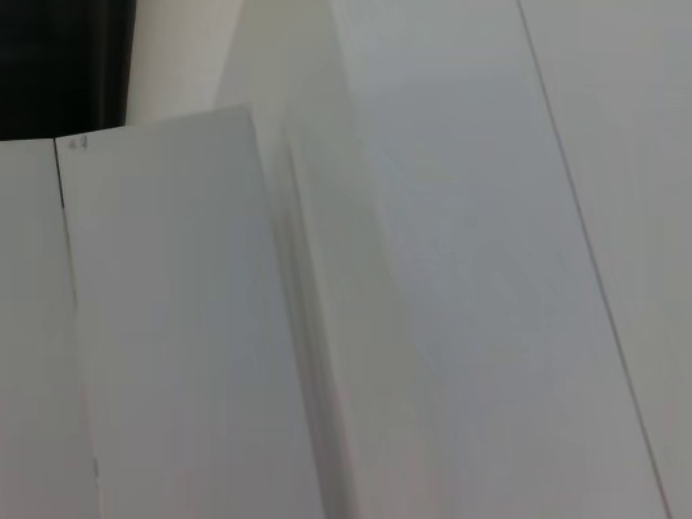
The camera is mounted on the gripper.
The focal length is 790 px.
**Could you tell me how far apart pixel (x=182, y=1) and pixel (x=412, y=442) really are?
(1) 0.7 m (2) 1.6 m**
(2) 1.6 m

**Quick one: depth of pixel (x=470, y=272)?
(1) 0.8 m (2) 1.5 m**
(1) 0.8 m

**Measure how far pixel (x=177, y=184) and pixel (x=89, y=92) are from each other.
(1) 1.6 m (2) 2.5 m**
(2) 2.5 m

**How long would a straight line from pixel (x=292, y=322) to pixel (x=470, y=272) be?
(1) 0.7 m (2) 1.2 m**
(1) 0.7 m

**How far off is pixel (x=89, y=92) from whoever took this picture?
(1) 3.8 m (2) 1.8 m**
(1) 3.8 m

**Depth to pixel (x=292, y=322), please.
(1) 0.4 m (2) 1.5 m (3) 0.8 m**
(2) 1.5 m

**What distance separates pixel (x=177, y=184) from the camera?
(1) 5.6 m (2) 2.3 m (3) 3.6 m (4) 1.5 m**
(4) 1.5 m

**For my depth test, please say which of pixel (x=182, y=1) and pixel (x=412, y=442) is the farther object.
(1) pixel (x=412, y=442) (2) pixel (x=182, y=1)**
(2) pixel (x=182, y=1)

